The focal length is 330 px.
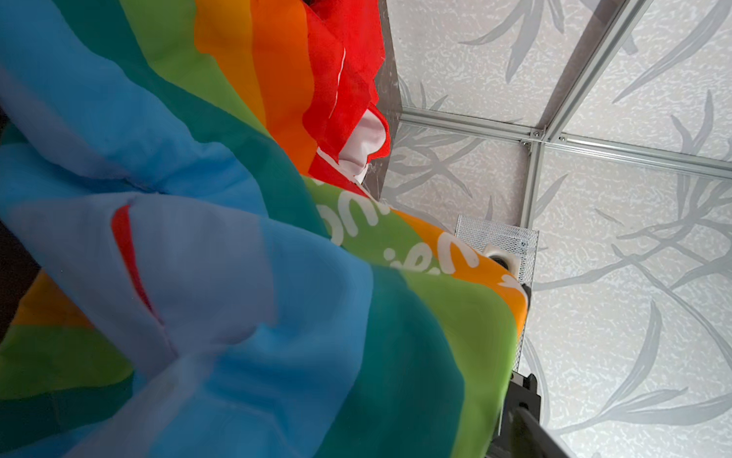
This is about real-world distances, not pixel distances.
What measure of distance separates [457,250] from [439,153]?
788 mm

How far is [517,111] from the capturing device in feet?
2.592

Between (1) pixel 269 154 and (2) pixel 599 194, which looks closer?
(1) pixel 269 154

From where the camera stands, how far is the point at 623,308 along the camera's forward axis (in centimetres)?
71.9

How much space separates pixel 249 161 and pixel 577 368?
0.841m

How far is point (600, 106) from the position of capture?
69.2 cm

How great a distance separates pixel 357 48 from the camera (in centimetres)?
40.1

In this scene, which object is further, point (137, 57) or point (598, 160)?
point (598, 160)

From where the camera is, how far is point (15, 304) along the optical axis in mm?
168

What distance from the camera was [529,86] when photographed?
70.2cm

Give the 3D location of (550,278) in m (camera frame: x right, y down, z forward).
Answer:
(0.455, 0.112, 0.767)

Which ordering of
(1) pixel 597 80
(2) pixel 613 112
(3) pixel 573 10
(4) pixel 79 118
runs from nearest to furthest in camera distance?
(4) pixel 79 118
(3) pixel 573 10
(1) pixel 597 80
(2) pixel 613 112

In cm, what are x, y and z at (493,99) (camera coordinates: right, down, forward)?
(31.1, -29.0, 77.6)

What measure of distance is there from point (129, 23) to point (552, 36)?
65.5 centimetres

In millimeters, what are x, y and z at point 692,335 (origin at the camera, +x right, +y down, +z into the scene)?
(744, 225, 677)

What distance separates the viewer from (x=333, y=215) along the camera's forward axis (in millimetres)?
156

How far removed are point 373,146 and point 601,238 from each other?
69.4cm

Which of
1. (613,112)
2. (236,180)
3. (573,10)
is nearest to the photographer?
(236,180)

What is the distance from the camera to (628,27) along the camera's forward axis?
0.474 m

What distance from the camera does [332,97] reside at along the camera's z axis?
27.9cm

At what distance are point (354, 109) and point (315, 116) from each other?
92 millimetres

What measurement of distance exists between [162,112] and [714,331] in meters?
1.050

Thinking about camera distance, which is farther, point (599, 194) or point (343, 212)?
point (599, 194)
